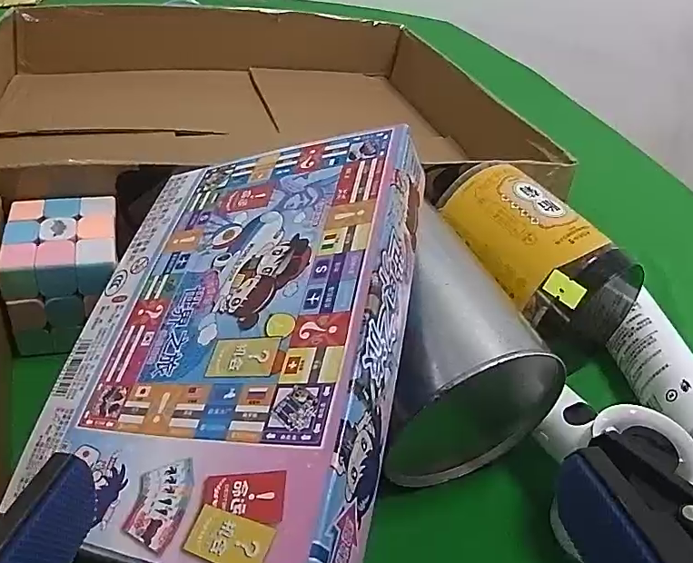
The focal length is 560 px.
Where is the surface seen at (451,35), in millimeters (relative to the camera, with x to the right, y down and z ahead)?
(222, -508, 1067)

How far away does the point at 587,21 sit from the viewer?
144.2 cm

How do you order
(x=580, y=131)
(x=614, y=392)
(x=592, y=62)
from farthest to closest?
(x=592, y=62) > (x=580, y=131) > (x=614, y=392)

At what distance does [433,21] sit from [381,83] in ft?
1.975

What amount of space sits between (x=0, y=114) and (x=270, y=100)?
282 millimetres

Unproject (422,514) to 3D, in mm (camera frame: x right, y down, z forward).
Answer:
(37, 109, 246)

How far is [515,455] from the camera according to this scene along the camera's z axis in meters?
0.283

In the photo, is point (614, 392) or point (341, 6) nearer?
point (614, 392)

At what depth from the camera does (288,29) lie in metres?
0.626

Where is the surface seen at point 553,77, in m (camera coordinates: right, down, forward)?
(0.633, -0.619, 1.541)

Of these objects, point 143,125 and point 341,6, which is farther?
point 341,6

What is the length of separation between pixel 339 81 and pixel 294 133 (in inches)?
7.32

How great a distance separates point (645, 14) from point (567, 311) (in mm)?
1735

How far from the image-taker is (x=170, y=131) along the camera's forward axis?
1.579ft

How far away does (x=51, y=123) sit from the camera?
0.451 meters

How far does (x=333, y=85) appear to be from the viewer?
0.649 meters

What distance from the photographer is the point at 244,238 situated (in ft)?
0.732

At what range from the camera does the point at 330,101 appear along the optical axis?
0.601 meters

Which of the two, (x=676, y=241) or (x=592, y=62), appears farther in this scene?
(x=592, y=62)

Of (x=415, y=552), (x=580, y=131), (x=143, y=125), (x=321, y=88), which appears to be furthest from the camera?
(x=580, y=131)

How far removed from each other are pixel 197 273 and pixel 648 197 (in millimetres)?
626

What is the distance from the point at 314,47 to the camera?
65.2 centimetres

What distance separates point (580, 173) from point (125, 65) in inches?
21.70
